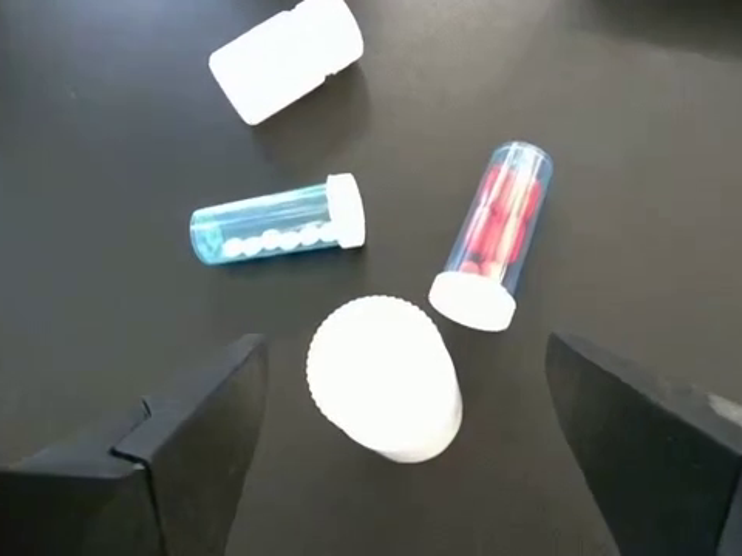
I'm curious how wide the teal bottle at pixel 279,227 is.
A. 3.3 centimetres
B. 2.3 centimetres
B. 2.3 centimetres
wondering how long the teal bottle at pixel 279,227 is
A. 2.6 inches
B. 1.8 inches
A. 2.6 inches
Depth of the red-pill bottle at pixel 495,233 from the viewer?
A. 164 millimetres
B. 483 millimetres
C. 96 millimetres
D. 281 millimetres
A. 164 millimetres
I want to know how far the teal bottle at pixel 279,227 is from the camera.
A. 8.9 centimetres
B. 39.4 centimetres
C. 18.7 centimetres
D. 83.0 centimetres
C. 18.7 centimetres
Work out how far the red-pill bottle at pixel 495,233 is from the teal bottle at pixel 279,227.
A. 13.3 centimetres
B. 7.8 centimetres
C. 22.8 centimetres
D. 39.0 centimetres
B. 7.8 centimetres
